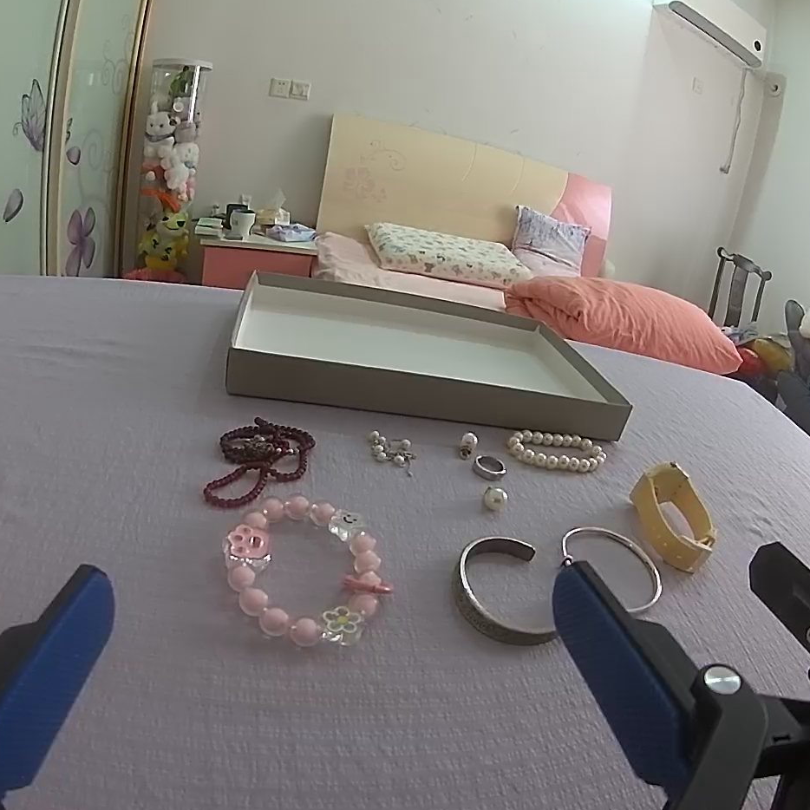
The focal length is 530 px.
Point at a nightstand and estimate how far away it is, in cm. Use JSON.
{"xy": [229, 262], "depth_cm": 202.6}
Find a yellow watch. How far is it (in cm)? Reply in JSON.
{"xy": [667, 480], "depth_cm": 31.9}
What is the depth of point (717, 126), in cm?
219.5
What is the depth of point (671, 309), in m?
1.424
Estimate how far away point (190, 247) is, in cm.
208.6
